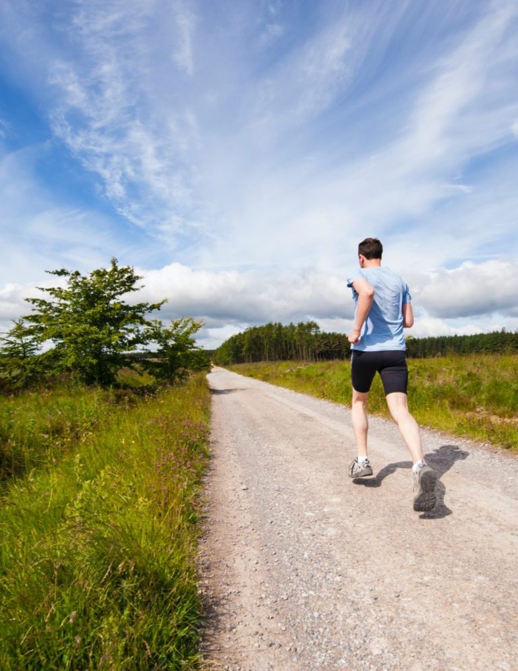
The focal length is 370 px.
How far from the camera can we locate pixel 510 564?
2.37 metres

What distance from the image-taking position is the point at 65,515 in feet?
9.77

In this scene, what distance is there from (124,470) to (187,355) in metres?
12.3

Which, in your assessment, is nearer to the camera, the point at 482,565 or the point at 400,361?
the point at 482,565

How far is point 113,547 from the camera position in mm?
2107

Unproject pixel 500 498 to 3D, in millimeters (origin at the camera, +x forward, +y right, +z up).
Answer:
(3465, 2274, -1535)

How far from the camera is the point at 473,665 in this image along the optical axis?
1.61 meters

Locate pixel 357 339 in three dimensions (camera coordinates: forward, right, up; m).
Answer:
(3.73, 1.00, -0.04)

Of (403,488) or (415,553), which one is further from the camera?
(403,488)

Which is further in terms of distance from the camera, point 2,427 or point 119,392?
point 119,392

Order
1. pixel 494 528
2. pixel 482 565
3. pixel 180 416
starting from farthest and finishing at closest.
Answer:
pixel 180 416 → pixel 494 528 → pixel 482 565

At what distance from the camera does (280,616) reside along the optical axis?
208 cm

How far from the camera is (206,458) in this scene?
5.64 m

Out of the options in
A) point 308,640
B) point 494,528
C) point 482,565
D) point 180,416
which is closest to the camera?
point 308,640

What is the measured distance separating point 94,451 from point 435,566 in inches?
174

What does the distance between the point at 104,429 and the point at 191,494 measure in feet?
12.3

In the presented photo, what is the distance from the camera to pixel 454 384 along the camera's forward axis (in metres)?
8.65

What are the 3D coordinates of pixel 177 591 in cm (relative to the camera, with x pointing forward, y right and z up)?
(208, -46, -144)

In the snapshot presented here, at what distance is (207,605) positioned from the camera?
218 centimetres

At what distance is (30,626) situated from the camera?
162 centimetres

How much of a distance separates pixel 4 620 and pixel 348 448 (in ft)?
15.6

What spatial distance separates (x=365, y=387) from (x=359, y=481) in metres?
1.11

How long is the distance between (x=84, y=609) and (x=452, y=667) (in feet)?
5.68
